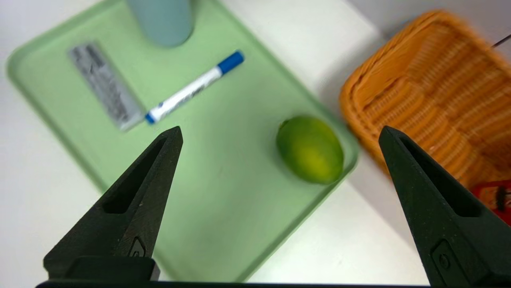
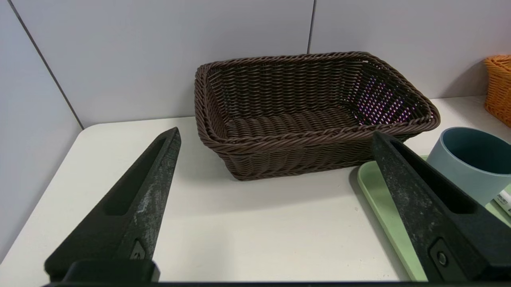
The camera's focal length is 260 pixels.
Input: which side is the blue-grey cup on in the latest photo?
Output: right
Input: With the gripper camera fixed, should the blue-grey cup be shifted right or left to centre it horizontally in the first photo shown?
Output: right
